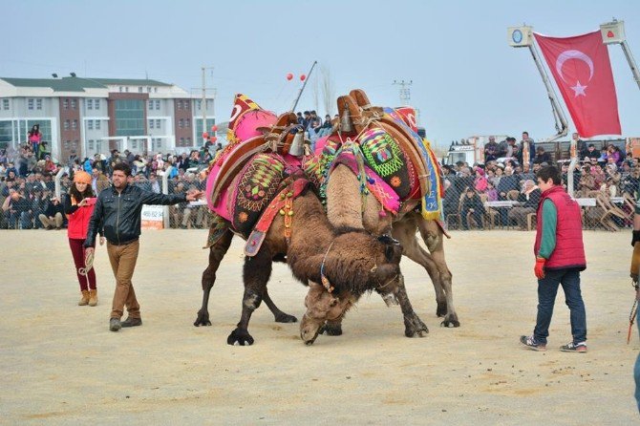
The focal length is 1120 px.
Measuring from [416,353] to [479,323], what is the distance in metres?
1.84

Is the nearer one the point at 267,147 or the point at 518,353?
the point at 518,353

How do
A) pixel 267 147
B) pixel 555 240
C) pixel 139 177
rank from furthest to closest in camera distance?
pixel 139 177 > pixel 267 147 > pixel 555 240

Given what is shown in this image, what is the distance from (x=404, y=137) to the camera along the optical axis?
39.5 ft

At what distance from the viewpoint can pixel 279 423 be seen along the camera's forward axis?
7.35 metres

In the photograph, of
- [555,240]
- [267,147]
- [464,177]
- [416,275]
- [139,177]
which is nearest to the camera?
[555,240]

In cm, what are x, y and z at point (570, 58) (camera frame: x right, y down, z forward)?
(581, -358, 2591)

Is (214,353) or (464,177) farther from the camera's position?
(464,177)

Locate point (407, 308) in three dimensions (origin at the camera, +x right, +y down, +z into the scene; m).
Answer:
(0.85, 0.93, 10.83)

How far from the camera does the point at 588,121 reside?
2544 cm

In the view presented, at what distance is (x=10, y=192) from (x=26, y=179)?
2.90 ft

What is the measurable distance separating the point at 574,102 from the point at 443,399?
1864cm

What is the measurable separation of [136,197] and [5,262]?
8.96 meters

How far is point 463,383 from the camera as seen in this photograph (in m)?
8.45

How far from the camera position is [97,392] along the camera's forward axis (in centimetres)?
860

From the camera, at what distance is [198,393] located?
8.48 meters

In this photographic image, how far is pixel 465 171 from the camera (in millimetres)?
24562

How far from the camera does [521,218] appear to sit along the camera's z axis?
75.5 ft

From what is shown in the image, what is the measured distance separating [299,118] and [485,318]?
10.6 ft

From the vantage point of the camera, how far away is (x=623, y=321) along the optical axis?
445 inches

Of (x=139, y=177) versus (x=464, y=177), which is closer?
(x=464, y=177)

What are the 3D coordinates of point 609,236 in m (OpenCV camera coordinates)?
(5.38, 0.43, 20.72)

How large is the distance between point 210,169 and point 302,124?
1190 millimetres
